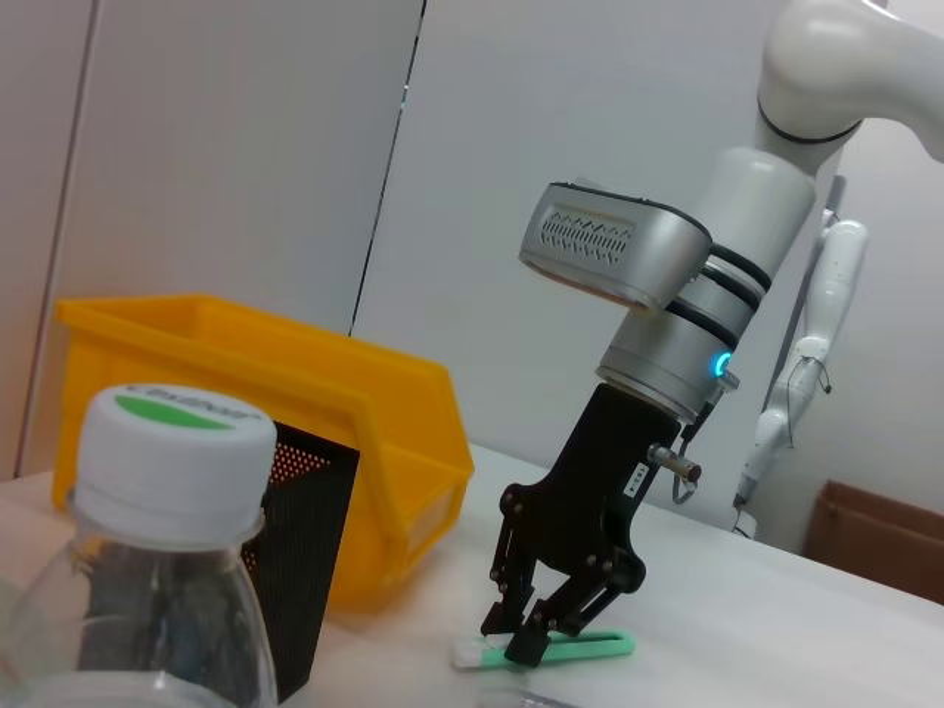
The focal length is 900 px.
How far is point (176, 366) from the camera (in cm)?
46.9
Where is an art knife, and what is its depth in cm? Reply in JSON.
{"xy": [581, 645], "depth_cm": 48.9}
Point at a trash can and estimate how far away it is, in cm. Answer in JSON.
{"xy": [252, 382], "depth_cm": 45.6}
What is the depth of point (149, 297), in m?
0.557
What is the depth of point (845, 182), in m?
2.525
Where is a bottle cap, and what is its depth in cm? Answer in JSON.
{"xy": [177, 443], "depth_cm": 14.1}
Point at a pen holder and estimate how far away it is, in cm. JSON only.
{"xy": [304, 546], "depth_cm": 36.0}
